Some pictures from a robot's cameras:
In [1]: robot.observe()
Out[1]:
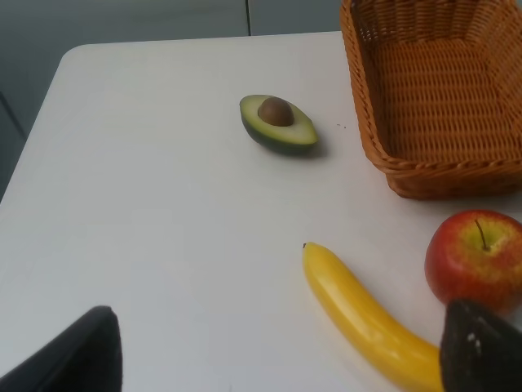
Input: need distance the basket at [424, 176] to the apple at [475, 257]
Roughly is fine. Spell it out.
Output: eight centimetres
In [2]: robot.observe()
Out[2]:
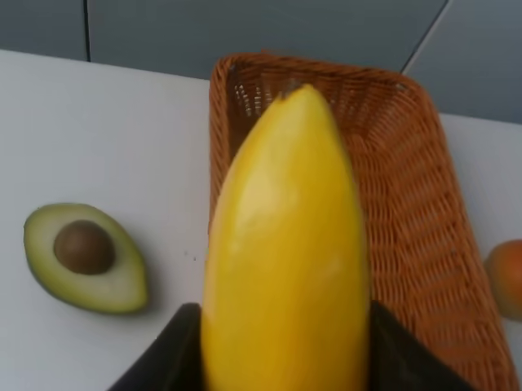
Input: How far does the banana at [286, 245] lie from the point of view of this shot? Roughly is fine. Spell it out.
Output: eight centimetres
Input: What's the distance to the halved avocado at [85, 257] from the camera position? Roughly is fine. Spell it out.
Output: thirty-two centimetres
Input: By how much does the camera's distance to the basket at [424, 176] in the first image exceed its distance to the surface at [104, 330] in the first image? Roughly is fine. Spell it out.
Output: thirty centimetres
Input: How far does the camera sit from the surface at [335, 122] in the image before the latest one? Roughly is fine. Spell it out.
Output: fifty-five centimetres
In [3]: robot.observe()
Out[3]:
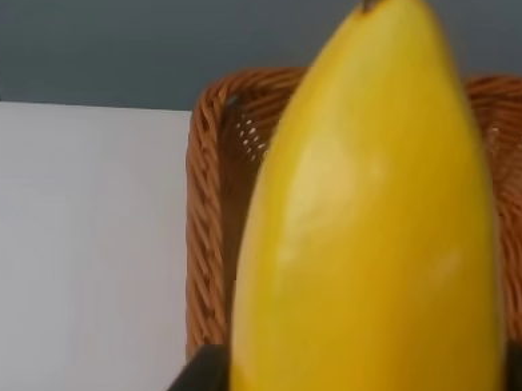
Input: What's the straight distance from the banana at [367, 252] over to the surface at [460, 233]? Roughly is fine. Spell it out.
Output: one centimetre
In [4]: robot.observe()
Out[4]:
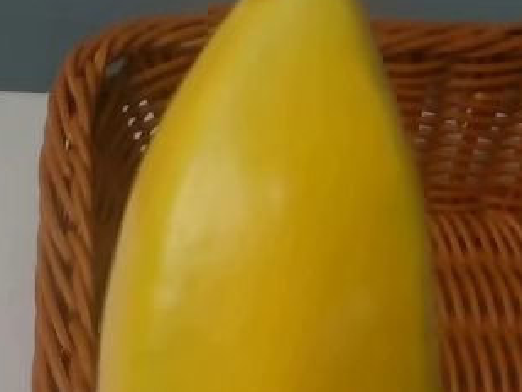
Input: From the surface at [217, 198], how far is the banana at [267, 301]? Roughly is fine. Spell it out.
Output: one centimetre
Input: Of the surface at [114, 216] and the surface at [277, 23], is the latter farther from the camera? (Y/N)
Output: N
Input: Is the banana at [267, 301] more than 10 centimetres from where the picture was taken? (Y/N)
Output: N
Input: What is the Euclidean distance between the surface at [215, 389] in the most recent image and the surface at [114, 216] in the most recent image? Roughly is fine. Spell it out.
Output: nineteen centimetres
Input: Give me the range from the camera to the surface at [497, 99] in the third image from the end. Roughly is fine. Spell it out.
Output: seventy-three centimetres
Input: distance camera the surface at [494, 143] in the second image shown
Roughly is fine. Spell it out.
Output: fifty-three centimetres
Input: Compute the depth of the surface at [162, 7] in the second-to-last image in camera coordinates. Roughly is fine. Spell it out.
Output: fifty centimetres
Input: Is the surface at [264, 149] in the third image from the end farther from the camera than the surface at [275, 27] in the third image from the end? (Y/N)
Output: N
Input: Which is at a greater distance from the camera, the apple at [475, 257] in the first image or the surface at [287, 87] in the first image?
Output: the surface at [287, 87] in the first image
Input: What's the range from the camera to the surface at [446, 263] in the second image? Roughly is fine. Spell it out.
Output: thirty-seven centimetres
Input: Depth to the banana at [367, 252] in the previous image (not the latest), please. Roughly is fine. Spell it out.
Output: eight centimetres
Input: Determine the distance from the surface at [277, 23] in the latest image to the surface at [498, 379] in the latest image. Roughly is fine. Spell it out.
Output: twenty-three centimetres
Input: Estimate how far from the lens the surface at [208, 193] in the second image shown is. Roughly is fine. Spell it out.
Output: forty-one centimetres
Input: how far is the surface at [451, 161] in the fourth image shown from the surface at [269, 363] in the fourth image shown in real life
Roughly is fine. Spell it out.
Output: twenty-five centimetres
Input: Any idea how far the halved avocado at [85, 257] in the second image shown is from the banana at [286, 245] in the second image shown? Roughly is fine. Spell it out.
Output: twenty-seven centimetres
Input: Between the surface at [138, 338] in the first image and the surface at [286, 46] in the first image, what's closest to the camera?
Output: the surface at [138, 338] in the first image
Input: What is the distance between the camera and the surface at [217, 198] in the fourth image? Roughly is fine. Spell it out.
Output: eight centimetres
